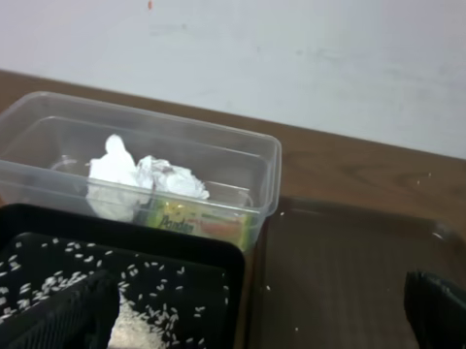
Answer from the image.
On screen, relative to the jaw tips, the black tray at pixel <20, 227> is higher.
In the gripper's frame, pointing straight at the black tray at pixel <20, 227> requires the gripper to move down.
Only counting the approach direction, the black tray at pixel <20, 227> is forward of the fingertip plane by 0.213 metres.
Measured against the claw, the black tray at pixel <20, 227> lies left.
